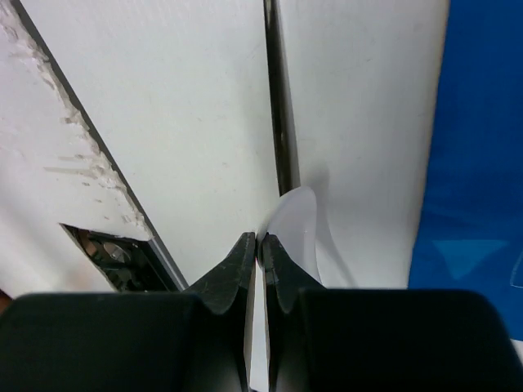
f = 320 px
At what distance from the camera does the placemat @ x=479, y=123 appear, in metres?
Around 0.117 m
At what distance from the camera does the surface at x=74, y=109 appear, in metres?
Around 0.200 m
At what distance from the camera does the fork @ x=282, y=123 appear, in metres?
Around 0.149 m
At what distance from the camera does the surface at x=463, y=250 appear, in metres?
Around 0.157 m
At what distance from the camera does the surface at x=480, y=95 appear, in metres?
Around 0.111 m
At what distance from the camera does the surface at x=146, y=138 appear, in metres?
Around 0.192 m
